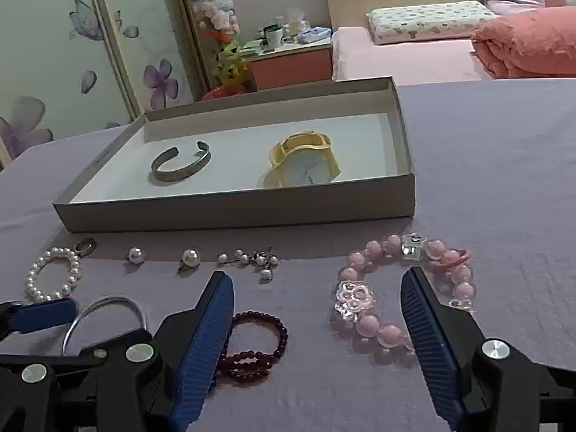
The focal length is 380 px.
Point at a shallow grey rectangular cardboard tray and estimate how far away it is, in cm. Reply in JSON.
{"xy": [385, 196], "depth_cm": 25.1}
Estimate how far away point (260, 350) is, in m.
0.189
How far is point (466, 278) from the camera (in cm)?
20.0
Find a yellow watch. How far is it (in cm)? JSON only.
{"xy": [303, 158], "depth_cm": 28.2}
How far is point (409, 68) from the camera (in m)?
1.408
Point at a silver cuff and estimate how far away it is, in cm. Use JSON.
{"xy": [166, 155], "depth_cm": 40.3}
